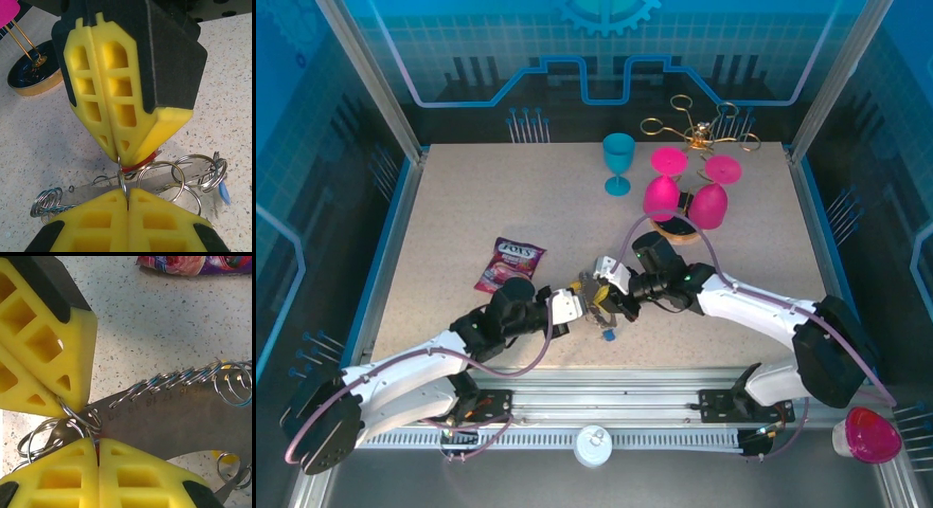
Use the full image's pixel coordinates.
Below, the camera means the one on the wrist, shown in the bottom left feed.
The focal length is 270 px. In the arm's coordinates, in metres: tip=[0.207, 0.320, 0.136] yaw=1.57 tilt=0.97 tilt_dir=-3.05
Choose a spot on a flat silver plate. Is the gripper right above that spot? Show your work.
Flat silver plate: at (196, 420)
Going straight down, the gripper lands at: (122, 477)
Error right in the image ≈ 0.045 m
Error up in the image ≈ 0.021 m
Image right, in the arm's axes = (cos(yaw), sin(yaw)) = (cos(1.57), sin(1.57)) = (0.001, 1.000)
Image up, in the arm's axes = (-sin(yaw), cos(yaw)) = (-1.000, 0.001)
Move = error right · image right + error up · image up = 0.045 · (0.001, 1.000) + 0.021 · (-1.000, 0.001) = (-0.021, 0.045) m
Goal = tip + move = (0.207, 0.320) + (-0.021, 0.045) = (0.186, 0.365) m
Length of the move = √((-0.021)² + 0.045²) = 0.050 m
Lined up (within 0.02 m)? 0.050 ≥ 0.02, so no
